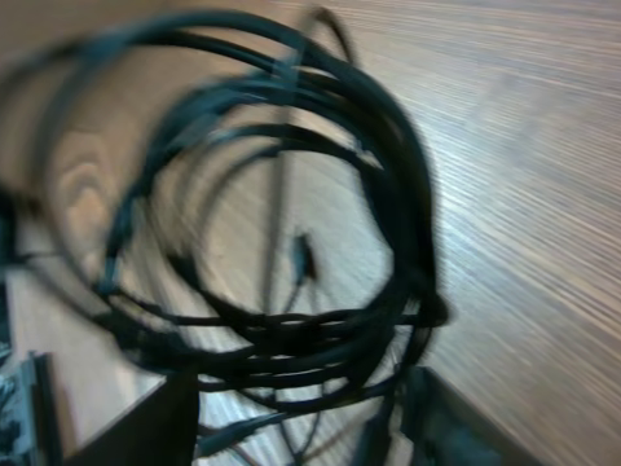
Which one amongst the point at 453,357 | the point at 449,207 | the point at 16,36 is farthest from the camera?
the point at 16,36

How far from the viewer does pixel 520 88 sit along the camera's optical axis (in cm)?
25.4

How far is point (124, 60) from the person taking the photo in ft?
2.251

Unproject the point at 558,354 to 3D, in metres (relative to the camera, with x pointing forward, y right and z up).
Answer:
(0.190, 0.112, -0.055)

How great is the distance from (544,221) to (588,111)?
67 millimetres

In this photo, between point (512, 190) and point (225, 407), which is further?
point (225, 407)

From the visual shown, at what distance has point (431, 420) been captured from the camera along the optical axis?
0.076m

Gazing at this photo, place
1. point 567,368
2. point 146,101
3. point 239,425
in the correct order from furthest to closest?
point 146,101
point 239,425
point 567,368

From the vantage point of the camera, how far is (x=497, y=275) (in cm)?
21.9

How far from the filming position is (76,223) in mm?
537

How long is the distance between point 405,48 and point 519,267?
0.197m

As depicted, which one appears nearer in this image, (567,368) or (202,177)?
(567,368)

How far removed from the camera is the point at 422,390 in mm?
83

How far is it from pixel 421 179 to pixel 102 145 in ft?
1.921

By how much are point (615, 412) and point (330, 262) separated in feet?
0.546

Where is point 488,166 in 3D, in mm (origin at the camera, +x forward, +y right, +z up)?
(246, 104, 39)

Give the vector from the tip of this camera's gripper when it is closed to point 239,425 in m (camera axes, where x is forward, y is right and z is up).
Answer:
(0.176, -0.045, -0.090)

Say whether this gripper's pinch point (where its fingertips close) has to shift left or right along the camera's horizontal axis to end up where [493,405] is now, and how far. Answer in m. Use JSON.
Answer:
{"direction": "right", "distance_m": 0.087}

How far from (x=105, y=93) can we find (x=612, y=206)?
2.314 ft

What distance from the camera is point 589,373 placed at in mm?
180

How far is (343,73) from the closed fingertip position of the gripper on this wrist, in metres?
0.083

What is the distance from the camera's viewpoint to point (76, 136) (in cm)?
67.2

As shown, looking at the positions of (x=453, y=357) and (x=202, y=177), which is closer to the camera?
(x=453, y=357)

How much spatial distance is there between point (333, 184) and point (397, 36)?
0.135 m

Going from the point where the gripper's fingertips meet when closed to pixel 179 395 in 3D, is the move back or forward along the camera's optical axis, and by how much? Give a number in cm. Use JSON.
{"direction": "back", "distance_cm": 1.8}

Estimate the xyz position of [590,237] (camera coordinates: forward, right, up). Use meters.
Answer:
(0.201, 0.135, -0.002)

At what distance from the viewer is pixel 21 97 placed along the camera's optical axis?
2.115 feet
